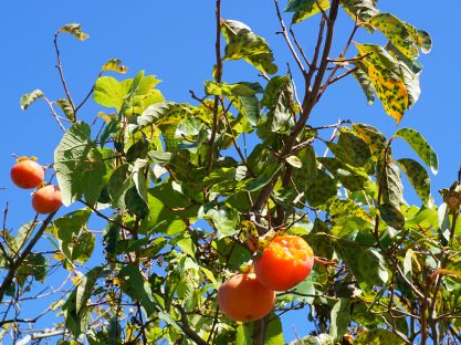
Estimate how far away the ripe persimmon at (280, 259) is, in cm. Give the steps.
Opposite edges: (253, 262), (314, 262)
Real size: about 12.5 cm
Size in the image = 314 - 253 = 61 px
Focal length: about 740 px
Depth = focal length * real size / size in the image = 740 * 12.5 / 61 = 151.6 cm
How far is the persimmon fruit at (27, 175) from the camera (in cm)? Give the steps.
Opposite edges: (10, 173), (44, 173)
Real size: about 12.7 cm
Size in the image = 44 - 10 = 34 px
Depth = focal length * real size / size in the image = 740 * 12.7 / 34 = 276.4 cm
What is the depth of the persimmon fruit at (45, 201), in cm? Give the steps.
Opposite edges: (31, 201), (62, 201)
Real size: about 10.5 cm
Size in the image = 62 - 31 = 31 px
Depth = focal length * real size / size in the image = 740 * 10.5 / 31 = 250.6 cm
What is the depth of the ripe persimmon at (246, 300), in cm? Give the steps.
Opposite edges: (216, 297), (275, 297)
Real size: about 13.1 cm
Size in the image = 275 - 216 = 59 px
Depth = focal length * real size / size in the image = 740 * 13.1 / 59 = 164.3 cm
